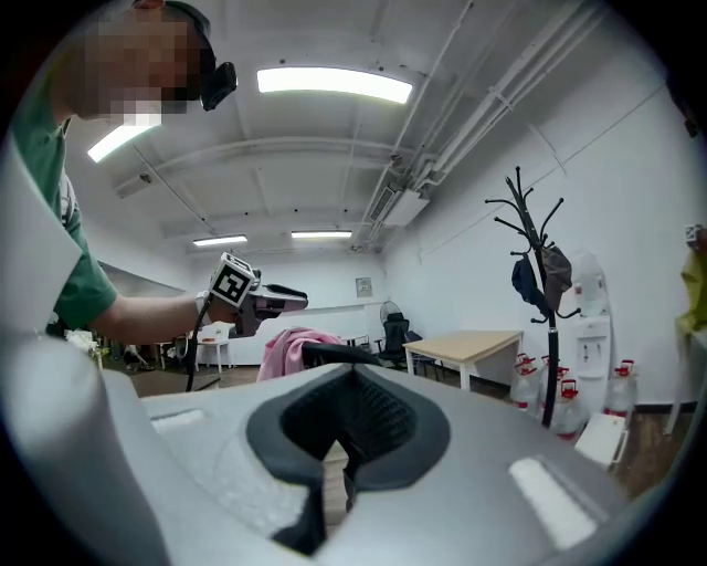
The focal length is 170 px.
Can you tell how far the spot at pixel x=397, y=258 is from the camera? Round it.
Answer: 170 in.
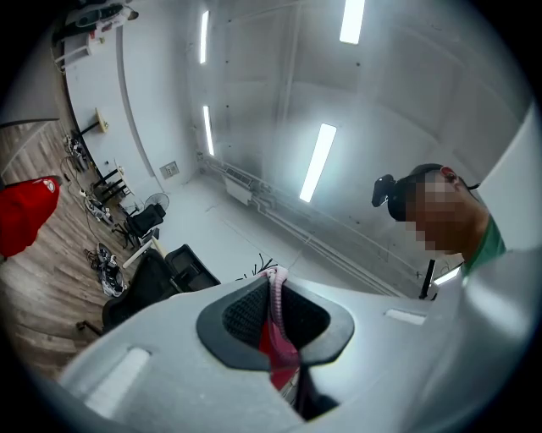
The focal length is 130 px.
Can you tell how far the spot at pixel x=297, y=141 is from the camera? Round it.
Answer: 95 in.
